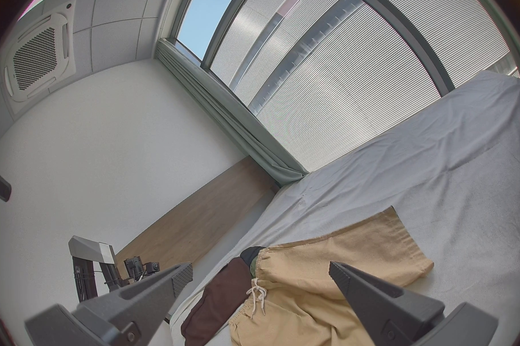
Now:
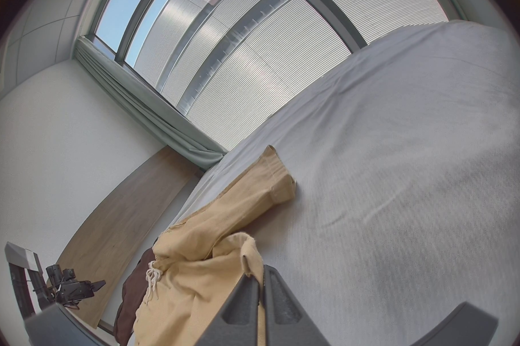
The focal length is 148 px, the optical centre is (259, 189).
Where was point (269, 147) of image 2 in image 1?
[391, 207]
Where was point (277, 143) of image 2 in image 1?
[393, 202]
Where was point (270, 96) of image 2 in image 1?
[358, 125]
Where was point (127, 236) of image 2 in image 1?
[204, 236]
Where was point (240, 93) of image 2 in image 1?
[329, 119]
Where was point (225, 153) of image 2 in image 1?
[304, 173]
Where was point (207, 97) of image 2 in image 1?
[294, 118]
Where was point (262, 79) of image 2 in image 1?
[352, 107]
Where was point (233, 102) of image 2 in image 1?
[321, 126]
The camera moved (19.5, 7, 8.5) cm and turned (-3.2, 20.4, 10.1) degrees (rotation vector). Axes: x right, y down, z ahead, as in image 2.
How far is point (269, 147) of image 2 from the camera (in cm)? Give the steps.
Same point in image 1: (391, 207)
Lens distortion: too large to triangulate
Depth ≈ 31.4 cm
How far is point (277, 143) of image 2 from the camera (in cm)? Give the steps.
Same point in image 1: (393, 202)
Lens distortion: too large to triangulate
Depth ≈ 35.0 cm
